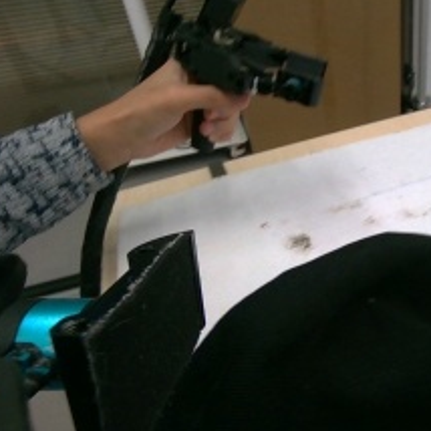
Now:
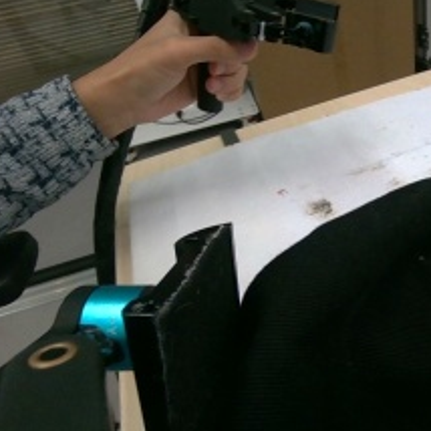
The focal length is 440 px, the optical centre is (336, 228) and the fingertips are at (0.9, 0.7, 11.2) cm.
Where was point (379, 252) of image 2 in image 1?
[334, 295]
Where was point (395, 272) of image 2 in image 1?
[348, 311]
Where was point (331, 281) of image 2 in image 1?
[293, 317]
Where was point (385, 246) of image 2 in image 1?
[339, 290]
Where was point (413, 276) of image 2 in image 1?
[365, 315]
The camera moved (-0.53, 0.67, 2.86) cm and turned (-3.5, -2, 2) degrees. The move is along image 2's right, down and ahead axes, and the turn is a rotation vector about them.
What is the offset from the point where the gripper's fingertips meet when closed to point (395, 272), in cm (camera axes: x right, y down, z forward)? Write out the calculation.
Match in image 1: (348, 311)
Lens distortion: small
Without the rotation = (348, 311) rotated by (3.5, 2, -2) degrees = (366, 283)
Disparity in x = 366 - 395 = -29 px
Pixels from centre = 366 - 336 = 30 px
Depth = (focal length × move right - pixels from centre × move ahead) / disparity = (440 × (-0.53) - 30 × 2.86) / (-29) = (-233.2 - 85.8) / (-29) = -319 / (-29) = 11.0 cm
Right of the camera = (x - centre x) × depth / focal length = (395 - 336) × 11.0 / 440 = 1.5 cm
Down from the camera = (y - centre y) × depth / focal length = (272 - 228) × 11.0 / 440 = 1.1 cm
From the fingertips = (right, down, depth) - fingertips = (1.5, 1.1, 11.0) - (0.9, 0.7, 11.2) = (0.6, 0.4, -0.2) cm
Is that point where the fingertips would close? yes
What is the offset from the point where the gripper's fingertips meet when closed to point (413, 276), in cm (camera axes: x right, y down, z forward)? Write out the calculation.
Match in image 1: (365, 315)
Lens distortion: small
Without the rotation = (365, 315) rotated by (3.5, 2, -2) degrees = (383, 286)
Disparity in x = 383 - 413 = -30 px
Pixels from centre = 383 - 336 = 47 px
Depth = (focal length × move right - pixels from centre × move ahead) / disparity = (440 × (-0.53) - 47 × 2.86) / (-30) = (-233.2 - 134.42) / (-30) = -367.62 / (-30) = 12.3 cm
Right of the camera = (x - centre x) × depth / focal length = (413 - 336) × 12.3 / 440 = 2.2 cm
Down from the camera = (y - centre y) × depth / focal length = (276 - 228) × 12.3 / 440 = 1.3 cm
From the fingertips = (right, down, depth) - fingertips = (2.2, 1.3, 12.3) - (0.9, 0.7, 11.2) = (1.3, 0.6, 1.1) cm
Is that point where the fingertips would close? maybe
